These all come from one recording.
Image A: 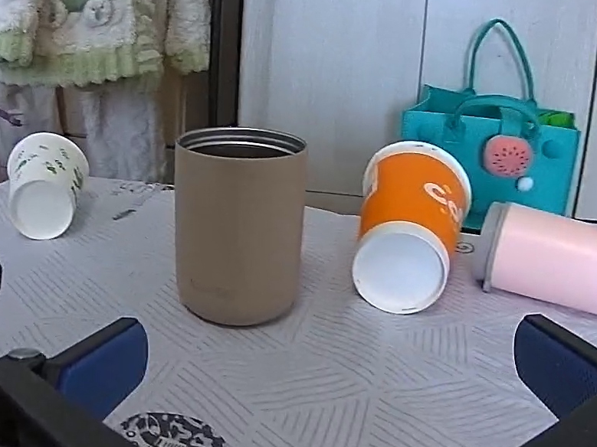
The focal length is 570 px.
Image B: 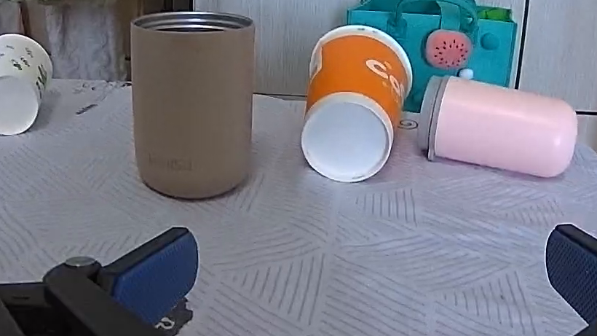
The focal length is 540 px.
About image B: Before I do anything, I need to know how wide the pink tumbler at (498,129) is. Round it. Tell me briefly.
I'd say 6 cm.
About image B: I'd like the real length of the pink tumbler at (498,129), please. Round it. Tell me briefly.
12 cm or so.
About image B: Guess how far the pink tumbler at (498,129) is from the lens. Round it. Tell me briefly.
Around 38 cm.
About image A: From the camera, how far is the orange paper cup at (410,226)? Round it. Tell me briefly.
About 34 cm from the camera.
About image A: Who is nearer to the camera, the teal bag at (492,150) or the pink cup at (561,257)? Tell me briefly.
I'd say the pink cup.
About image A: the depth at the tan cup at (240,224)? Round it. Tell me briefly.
Depth: 30 cm.
